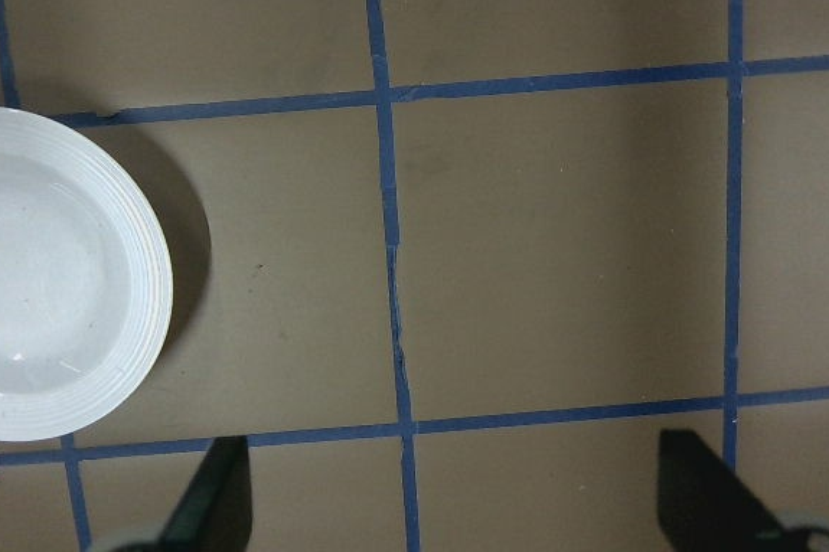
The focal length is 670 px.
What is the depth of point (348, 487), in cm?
49.6
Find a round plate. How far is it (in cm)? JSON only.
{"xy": [38, 273], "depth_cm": 45.7}
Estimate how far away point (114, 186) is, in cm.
42.1
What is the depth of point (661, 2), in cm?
44.3
